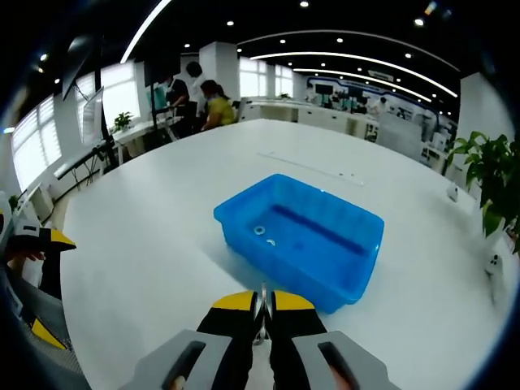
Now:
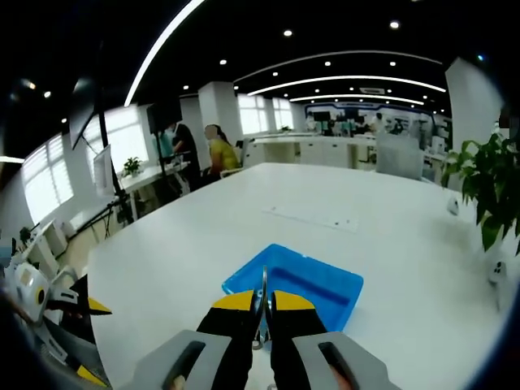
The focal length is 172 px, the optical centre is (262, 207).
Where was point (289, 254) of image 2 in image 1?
[296, 186]
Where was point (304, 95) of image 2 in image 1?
[308, 67]
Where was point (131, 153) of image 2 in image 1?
[123, 108]
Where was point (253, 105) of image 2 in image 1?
[254, 69]
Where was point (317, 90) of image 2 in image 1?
[323, 64]
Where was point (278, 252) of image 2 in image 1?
[282, 182]
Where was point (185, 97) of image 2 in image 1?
[185, 55]
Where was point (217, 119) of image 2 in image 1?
[216, 78]
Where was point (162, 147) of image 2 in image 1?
[155, 99]
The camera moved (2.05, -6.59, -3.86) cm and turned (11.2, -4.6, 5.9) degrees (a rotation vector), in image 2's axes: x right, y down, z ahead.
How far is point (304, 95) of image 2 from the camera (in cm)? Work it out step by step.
In image 1: (308, 67)
Lens distortion: too large to triangulate
Depth by eye ≈ 480.3 cm
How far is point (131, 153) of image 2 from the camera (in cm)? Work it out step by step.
In image 1: (123, 108)
Lens distortion: too large to triangulate
Depth by eye ≈ 302.8 cm
